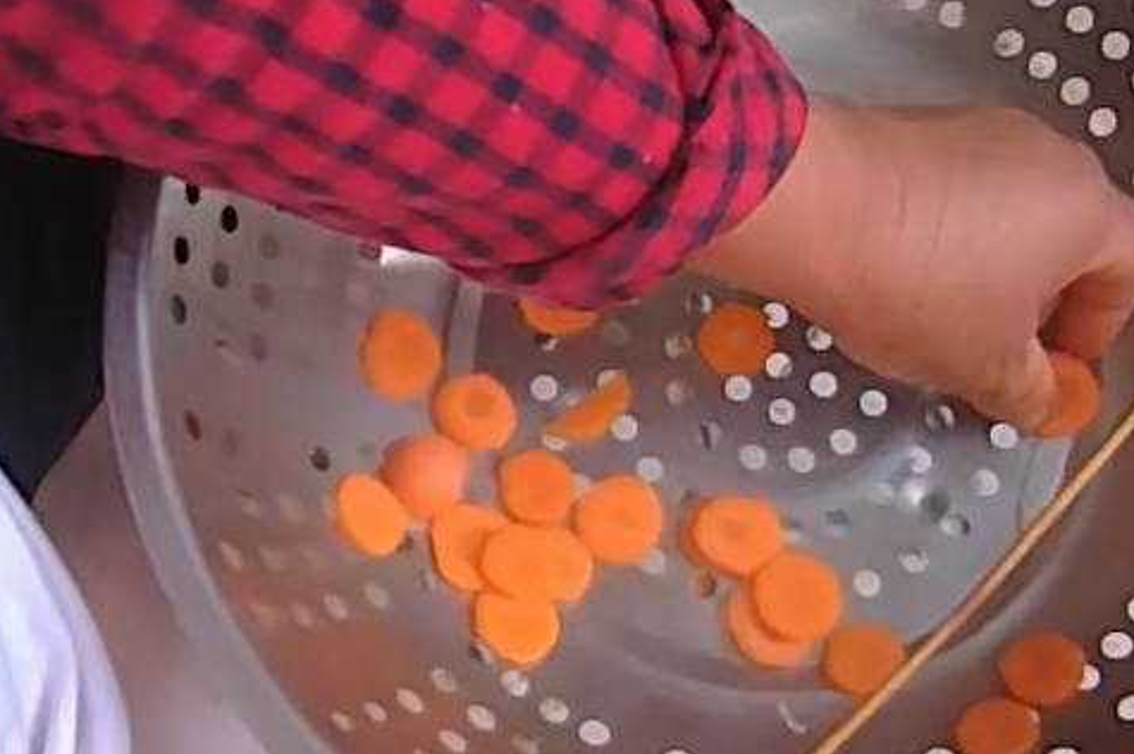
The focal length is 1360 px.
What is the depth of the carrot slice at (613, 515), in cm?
41.0
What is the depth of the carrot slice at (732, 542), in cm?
40.9
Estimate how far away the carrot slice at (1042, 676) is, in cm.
38.1
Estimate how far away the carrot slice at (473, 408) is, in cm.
42.0
